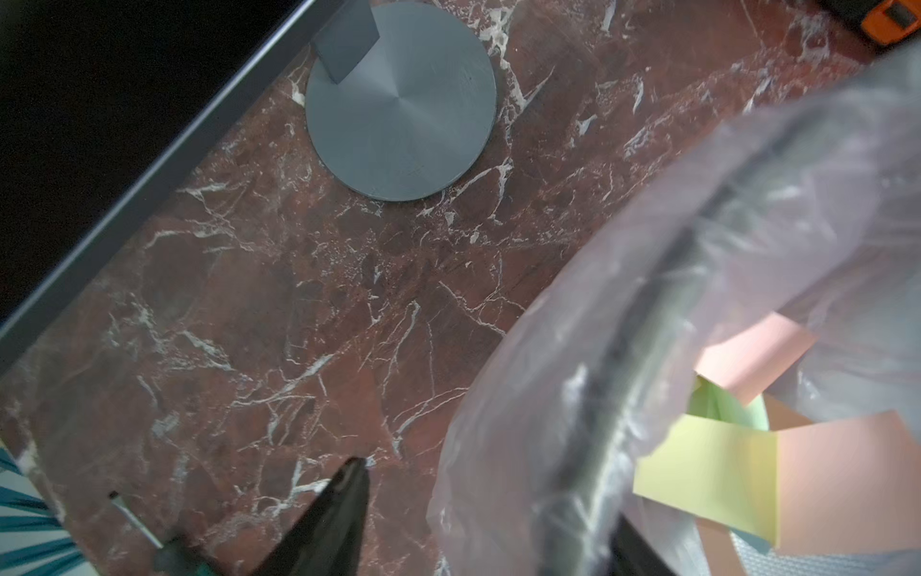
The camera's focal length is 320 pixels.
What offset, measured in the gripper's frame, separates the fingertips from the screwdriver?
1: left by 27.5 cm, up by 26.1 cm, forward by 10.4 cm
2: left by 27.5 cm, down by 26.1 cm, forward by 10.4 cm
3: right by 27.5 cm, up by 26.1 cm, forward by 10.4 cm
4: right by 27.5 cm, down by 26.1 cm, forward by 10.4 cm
2
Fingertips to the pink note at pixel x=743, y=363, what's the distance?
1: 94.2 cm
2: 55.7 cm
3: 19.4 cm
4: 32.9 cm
3
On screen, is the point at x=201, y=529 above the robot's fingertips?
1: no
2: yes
1
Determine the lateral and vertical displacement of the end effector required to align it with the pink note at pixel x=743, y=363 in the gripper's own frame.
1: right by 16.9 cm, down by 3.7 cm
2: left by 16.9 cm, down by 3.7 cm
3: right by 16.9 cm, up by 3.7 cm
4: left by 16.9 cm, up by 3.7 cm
1
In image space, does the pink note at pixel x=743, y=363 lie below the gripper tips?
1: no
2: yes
1
